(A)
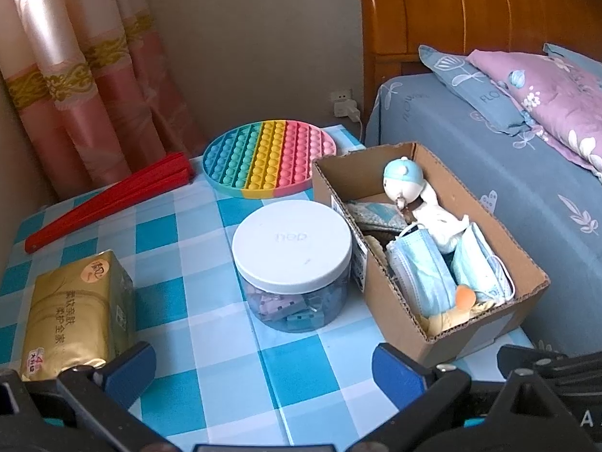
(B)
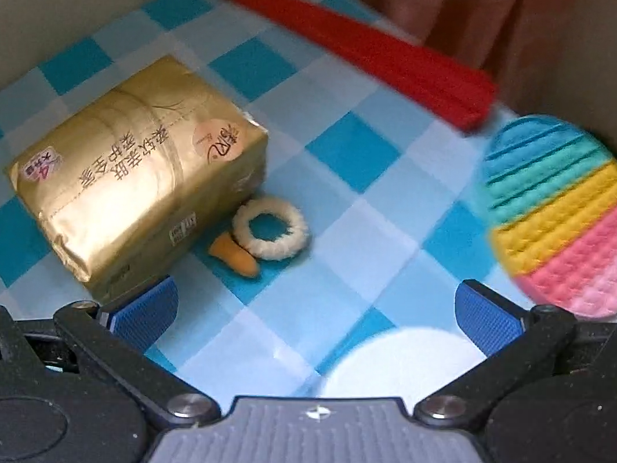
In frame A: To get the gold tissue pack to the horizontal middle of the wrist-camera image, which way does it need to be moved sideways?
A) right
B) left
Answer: A)
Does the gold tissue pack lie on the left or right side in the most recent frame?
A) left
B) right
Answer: A)
